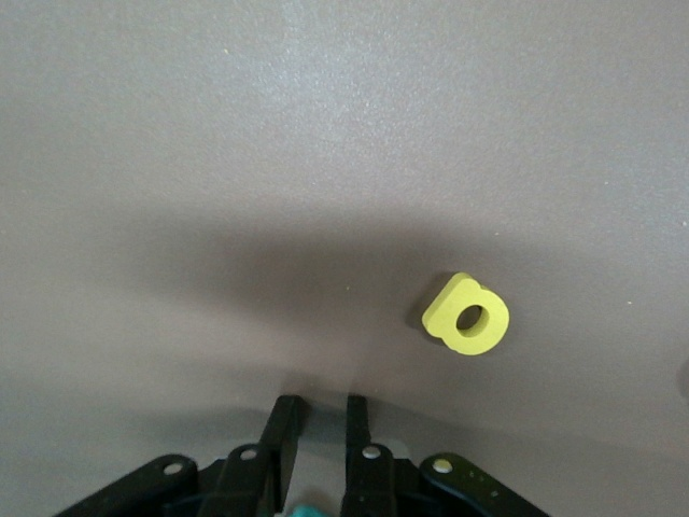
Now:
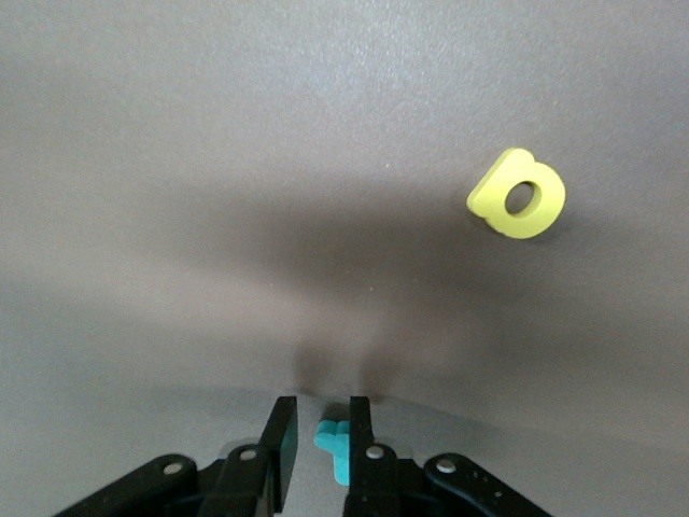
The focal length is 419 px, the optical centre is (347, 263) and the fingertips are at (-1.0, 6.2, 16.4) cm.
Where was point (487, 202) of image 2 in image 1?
[440, 324]
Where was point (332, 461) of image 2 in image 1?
out of view
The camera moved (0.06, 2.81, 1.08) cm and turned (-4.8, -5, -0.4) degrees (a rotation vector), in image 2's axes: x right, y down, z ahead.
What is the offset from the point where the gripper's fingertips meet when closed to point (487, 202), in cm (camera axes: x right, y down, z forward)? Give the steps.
In image 1: (440, 324)
Lens distortion: small
Without the rotation = (440, 324) rotated by (4.8, 5, 0.4) degrees = (478, 290)
Shift in y = 290 − 202 = 88 px
Pixels from centre = 290 − 263 = 27 px
Depth = (focal length × move down − pixels from centre × move ahead) ÷ shift = (419 × 2.81 − 27 × 1.08) ÷ 88 = (1177.39 − 29.16) ÷ 88 = 1148.23 ÷ 88 = 13.0 cm
Right of the camera = (x − centre x) × depth ÷ focal length = (487 − 347) × 13.0 ÷ 419 = 4.3 cm
Down from the camera = (y − centre y) × depth ÷ focal length = (202 − 263) × 13.0 ÷ 419 = -1.9 cm
Offset = (right, down, depth) − fingertips = (4.3, -1.9, 13.0) − (-1.0, 6.2, 16.4) = (5.3, -8.1, -3.4) cm
Is that point where the fingertips would close? no
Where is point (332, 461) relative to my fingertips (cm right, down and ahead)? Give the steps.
In image 1: out of view, so can't triangulate
Depth by eye ≈ 17.3 cm
Right of the camera = (x − centre x) × depth ÷ focal length = (332 − 347) × 17.3 ÷ 419 = -0.6 cm
Down from the camera = (y − centre y) × depth ÷ focal length = (461 − 263) × 17.3 ÷ 419 = 8.2 cm
Offset = (right, down, depth) − fingertips = (-0.6, 8.2, 17.3) − (-1.0, 6.2, 16.4) = (0.4, 2.0, 0.9) cm
Is that point where the fingertips would close? no
